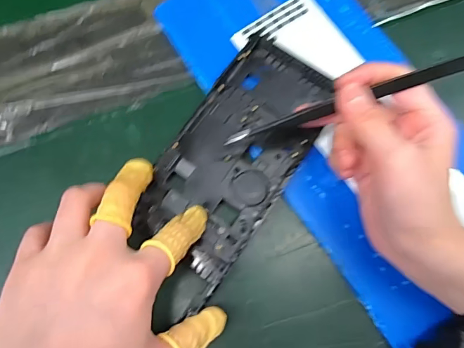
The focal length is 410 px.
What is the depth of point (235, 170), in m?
0.254
